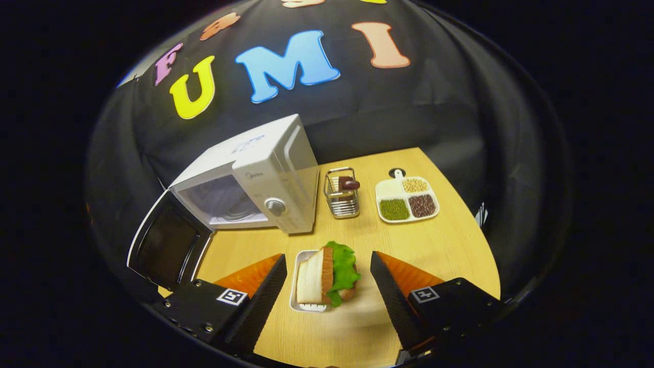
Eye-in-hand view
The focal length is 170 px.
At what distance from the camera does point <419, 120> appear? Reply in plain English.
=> 51.1 cm from the camera.
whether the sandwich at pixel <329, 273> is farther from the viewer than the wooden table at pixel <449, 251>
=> no
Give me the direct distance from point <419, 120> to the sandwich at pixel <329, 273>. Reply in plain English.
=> That's roughly 63.6 cm.
